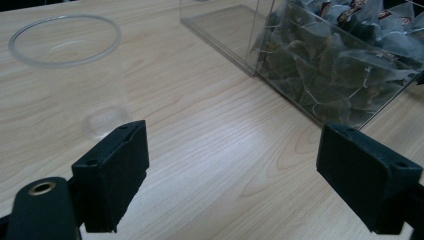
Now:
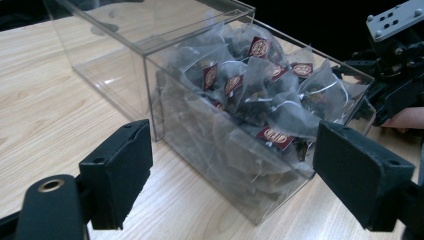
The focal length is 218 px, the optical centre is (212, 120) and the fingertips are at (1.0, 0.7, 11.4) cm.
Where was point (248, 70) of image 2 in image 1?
out of view
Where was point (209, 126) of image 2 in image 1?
[320, 49]
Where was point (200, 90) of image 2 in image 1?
[320, 17]
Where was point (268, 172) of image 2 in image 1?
[371, 83]
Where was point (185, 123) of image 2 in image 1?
[293, 52]
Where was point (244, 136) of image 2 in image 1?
[355, 52]
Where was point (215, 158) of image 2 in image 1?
[315, 82]
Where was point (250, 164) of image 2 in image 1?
[356, 77]
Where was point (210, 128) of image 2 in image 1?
[320, 52]
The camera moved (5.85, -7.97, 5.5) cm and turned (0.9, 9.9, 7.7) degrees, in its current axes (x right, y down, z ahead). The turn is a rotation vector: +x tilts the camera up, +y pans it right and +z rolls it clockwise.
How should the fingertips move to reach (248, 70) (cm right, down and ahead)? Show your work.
Match in image 1: out of view, so can't triangulate
Estimated depth ≈ 14.4 cm
Right of the camera = (x − centre x) × depth ÷ focal length = (248 − 212) × 14.4 ÷ 218 = 2.4 cm
Down from the camera = (y − centre y) × depth ÷ focal length = (70 − 120) × 14.4 ÷ 218 = -3.3 cm
Offset = (right, down, depth) − fingertips = (2.4, -3.3, 14.4) − (1.0, 0.7, 11.4) = (1.4, -4.0, 3.0) cm
Between the fingers? no
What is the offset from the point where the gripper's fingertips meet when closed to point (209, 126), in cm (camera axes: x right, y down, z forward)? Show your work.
Match in image 1: (320, 49)
Lens distortion: small
With the camera's turn undone = (320, 49) rotated by (-0.9, -9.9, -7.7) degrees = (267, 47)
Disparity in y = 47 − 126 = -79 px
Pixels from centre = 47 − 120 = -73 px
Depth = (focal length × move down − pixels from centre × move ahead) ÷ disparity = (218 × (-7.97) − (-73) × 5.5) ÷ (-79) = (-1737.46 − (-401.5)) ÷ (-79) = -1335.96 ÷ (-79) = 16.9 cm
Right of the camera = (x − centre x) × depth ÷ focal length = (209 − 212) × 16.9 ÷ 218 = -0.2 cm
Down from the camera = (y − centre y) × depth ÷ focal length = (126 − 120) × 16.9 ÷ 218 = 0.5 cm
Offset = (right, down, depth) − fingertips = (-0.2, 0.5, 16.9) − (1.0, 0.7, 11.4) = (-1.2, -0.2, 5.5) cm
Between the fingers? no
